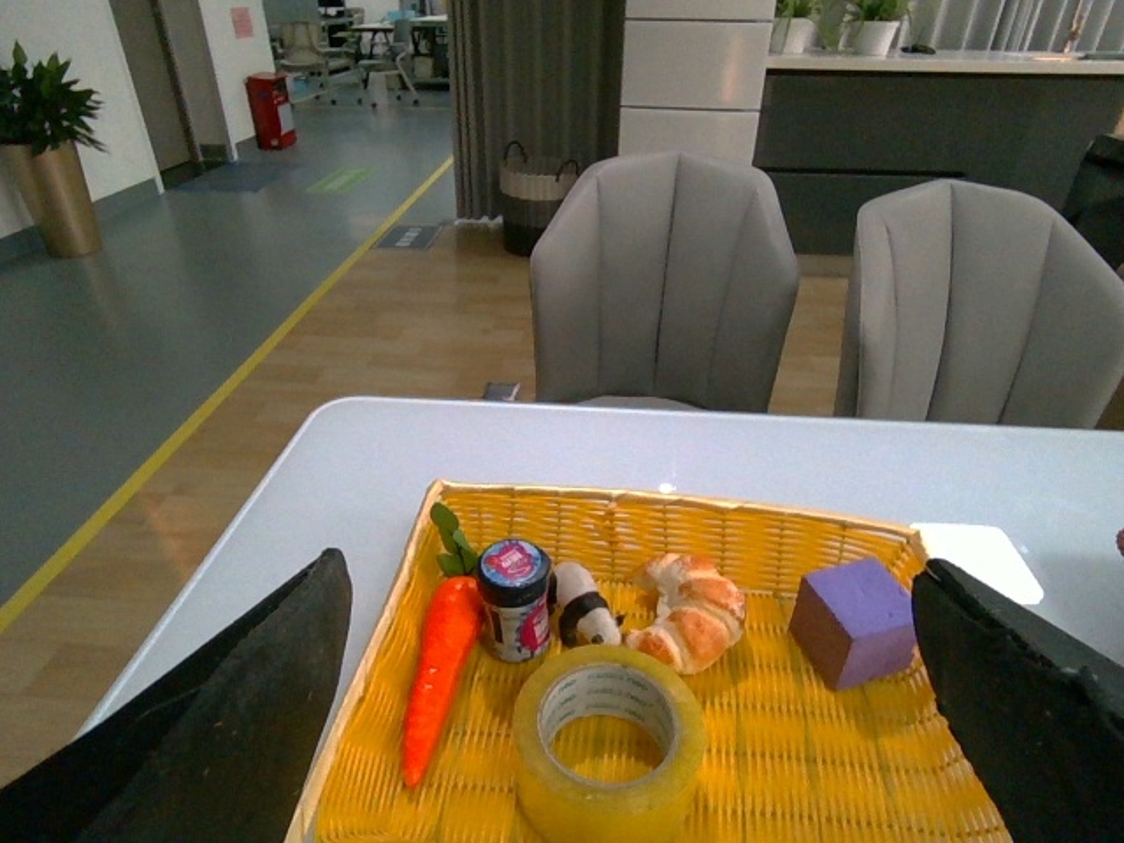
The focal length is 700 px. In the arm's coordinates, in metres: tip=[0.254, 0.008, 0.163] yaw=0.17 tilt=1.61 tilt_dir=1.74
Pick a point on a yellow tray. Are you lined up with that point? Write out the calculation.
Yellow tray: at (810, 763)
Where the gripper would land if lowered vertically: below the picture
Error right in the picture ≈ 0.156 m
Error up in the picture ≈ 0.210 m
Picture right, in the arm's axes = (cos(yaw), sin(yaw)) = (cos(0.17), sin(0.17)) = (0.986, 0.169)
Picture up, in the arm's axes = (-sin(yaw), cos(yaw)) = (-0.169, 0.986)
Move = error right × picture right + error up × picture up = 0.156 × (0.986, 0.169) + 0.210 × (-0.169, 0.986) = (0.118, 0.233) m
New position = tip + move = (0.254, 0.008) + (0.118, 0.233) = (0.372, 0.241) m
Length of the move = √(0.118² + 0.233²) = 0.261 m
Lined up (within 0.02 m)? 0.261 ≥ 0.02, so no
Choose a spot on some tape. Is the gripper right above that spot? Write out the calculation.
Tape: at (594, 680)
Where the gripper would land if lowered vertically: below the picture
Error right in the picture ≈ 0.019 m
Error up in the picture ≈ 0.235 m
Picture right, in the arm's axes = (cos(yaw), sin(yaw)) = (cos(0.17), sin(0.17)) = (0.986, 0.169)
Picture up, in the arm's axes = (-sin(yaw), cos(yaw)) = (-0.169, 0.986)
Move = error right × picture right + error up × picture up = 0.019 × (0.986, 0.169) + 0.235 × (-0.169, 0.986) = (-0.021, 0.235) m
New position = tip + move = (0.254, 0.008) + (-0.021, 0.235) = (0.233, 0.243) m
Length of the move = √((-0.021)² + 0.235²) = 0.236 m
Lined up (within 0.02 m)? 0.236 ≥ 0.02, so no
